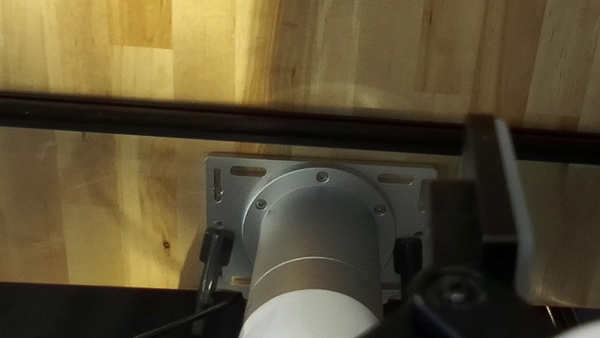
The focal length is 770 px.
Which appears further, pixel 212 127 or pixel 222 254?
pixel 222 254

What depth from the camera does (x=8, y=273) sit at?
2.250 ft

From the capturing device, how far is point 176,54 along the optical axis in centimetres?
59.0

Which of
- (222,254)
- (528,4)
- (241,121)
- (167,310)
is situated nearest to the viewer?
(528,4)

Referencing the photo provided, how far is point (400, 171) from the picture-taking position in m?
0.616

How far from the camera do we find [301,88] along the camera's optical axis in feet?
1.962

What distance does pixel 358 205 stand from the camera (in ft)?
1.983

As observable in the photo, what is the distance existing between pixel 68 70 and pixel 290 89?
166 mm

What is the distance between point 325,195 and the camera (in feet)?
1.910

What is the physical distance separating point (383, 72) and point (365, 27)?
38 mm

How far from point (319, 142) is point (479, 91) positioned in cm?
13.1

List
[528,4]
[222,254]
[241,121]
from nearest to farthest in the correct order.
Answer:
[528,4] → [241,121] → [222,254]

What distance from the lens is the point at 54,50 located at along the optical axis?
594 millimetres

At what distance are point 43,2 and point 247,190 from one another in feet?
0.669

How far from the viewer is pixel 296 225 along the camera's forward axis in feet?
1.766

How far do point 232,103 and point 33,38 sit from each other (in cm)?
15.1

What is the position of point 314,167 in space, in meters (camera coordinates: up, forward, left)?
(0.001, 0.610, -0.012)

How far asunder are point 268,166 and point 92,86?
0.145m

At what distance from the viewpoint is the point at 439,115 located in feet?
1.973

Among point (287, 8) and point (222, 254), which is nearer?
point (287, 8)

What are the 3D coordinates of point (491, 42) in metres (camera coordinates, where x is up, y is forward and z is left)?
(0.097, 0.574, -0.147)

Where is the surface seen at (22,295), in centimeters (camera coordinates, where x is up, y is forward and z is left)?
(-16.9, 109.1, 36.9)

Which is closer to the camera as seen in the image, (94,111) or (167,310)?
(94,111)
